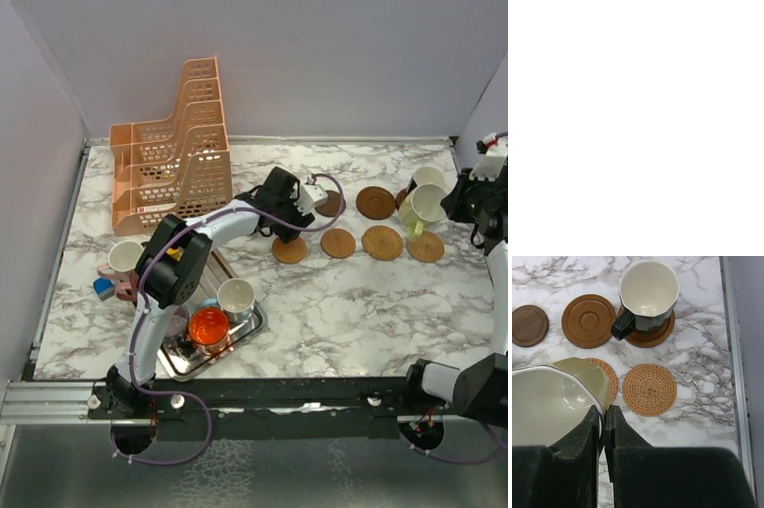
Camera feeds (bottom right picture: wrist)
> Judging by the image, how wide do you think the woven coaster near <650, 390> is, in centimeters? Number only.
9.9
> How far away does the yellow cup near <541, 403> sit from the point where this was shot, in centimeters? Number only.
17.3
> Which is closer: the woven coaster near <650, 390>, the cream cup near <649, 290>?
cream cup
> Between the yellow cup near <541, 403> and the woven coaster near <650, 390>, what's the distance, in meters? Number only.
0.244
